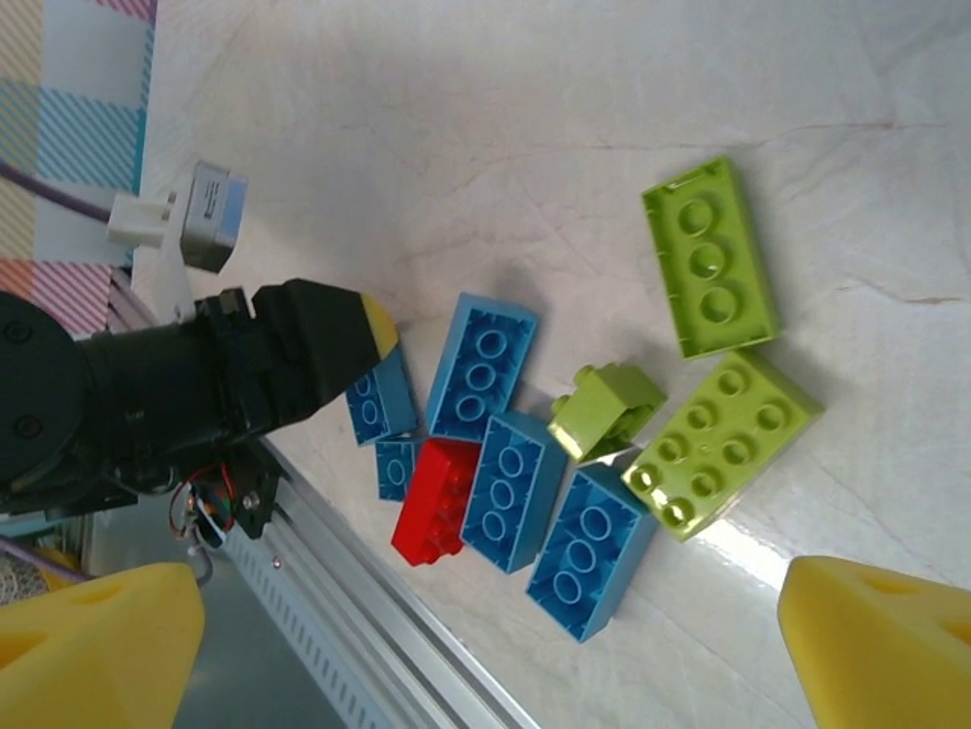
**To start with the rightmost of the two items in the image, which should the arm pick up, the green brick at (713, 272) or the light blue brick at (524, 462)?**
the green brick

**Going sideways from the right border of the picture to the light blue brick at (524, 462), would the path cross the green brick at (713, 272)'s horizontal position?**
yes

